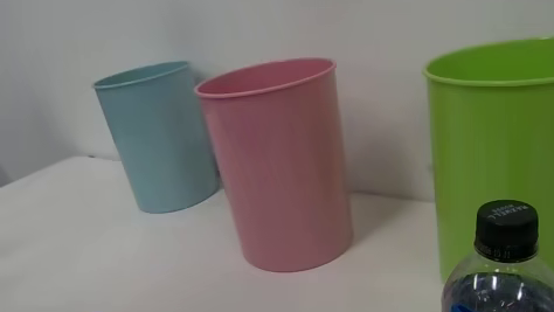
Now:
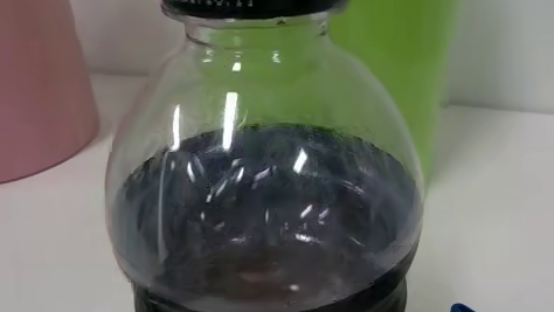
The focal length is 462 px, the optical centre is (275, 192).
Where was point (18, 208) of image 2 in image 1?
[316, 286]
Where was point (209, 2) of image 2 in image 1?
[494, 253]
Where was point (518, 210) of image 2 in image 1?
out of view
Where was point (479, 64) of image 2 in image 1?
out of view
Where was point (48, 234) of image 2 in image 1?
[339, 304]
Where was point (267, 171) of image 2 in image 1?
[509, 301]
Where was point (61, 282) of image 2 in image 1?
out of view
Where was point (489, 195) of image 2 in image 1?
out of view
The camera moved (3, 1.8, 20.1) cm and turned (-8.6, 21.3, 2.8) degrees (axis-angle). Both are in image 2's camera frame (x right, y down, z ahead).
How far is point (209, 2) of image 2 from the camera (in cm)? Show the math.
In image 1: (494, 253)
Lens distortion: small
Corrected for the turn = (494, 253) rotated by (8.6, -21.3, -2.8) degrees = (308, 174)
Disparity in y = 174 - 2 = 172 px
Pixels from centre = 174 - 192 = -18 px
Depth = (focal length × move down - pixels from centre × move ahead) / disparity = (462 × 1.8 - (-18) × 20.1) / 172 = (831.6 - (-361.8)) / 172 = 1193.4 / 172 = 6.9 cm
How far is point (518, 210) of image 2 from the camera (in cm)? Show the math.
In image 1: out of view, so can't triangulate
Depth by eye ≈ 28.7 cm
